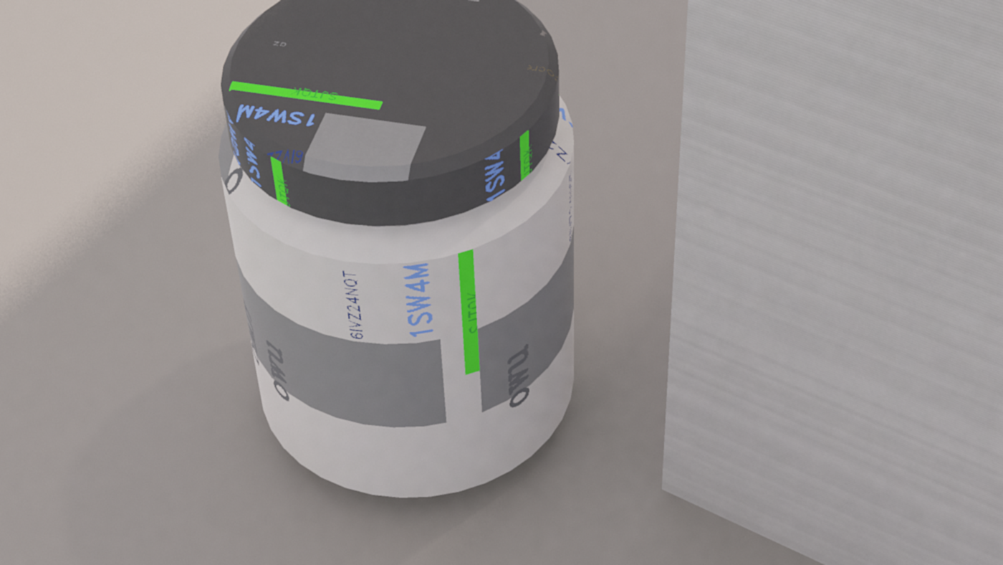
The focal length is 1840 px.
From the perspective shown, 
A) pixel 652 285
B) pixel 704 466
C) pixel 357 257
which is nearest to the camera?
pixel 357 257

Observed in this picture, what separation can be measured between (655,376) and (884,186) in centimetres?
12.4

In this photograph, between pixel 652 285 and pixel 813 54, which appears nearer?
pixel 813 54

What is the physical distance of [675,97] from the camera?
1.627ft

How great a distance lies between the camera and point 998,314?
1.031ft

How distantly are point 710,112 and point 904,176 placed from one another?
0.036 meters

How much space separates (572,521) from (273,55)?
11.9 centimetres

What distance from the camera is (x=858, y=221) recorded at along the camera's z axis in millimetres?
319

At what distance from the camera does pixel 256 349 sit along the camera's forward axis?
391 mm

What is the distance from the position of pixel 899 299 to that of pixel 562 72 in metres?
0.197

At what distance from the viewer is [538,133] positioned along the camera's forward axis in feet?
1.139

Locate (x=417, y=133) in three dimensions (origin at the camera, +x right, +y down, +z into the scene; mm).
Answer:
(-16, -28, 340)

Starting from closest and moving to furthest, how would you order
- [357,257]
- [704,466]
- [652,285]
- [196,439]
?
[357,257], [704,466], [196,439], [652,285]

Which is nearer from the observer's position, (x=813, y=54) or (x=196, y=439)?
(x=813, y=54)

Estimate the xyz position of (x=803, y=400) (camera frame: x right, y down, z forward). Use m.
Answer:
(0.059, 0.023, 0.356)

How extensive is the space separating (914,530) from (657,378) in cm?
8.1

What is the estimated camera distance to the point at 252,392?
424 millimetres

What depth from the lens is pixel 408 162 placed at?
33.4cm

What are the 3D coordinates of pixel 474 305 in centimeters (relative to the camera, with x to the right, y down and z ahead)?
(-0.5, 0.4, 35.7)

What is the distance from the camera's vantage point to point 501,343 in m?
0.369

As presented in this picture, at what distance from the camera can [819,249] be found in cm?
32.8

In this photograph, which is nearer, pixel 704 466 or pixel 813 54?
pixel 813 54

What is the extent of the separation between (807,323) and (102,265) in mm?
193
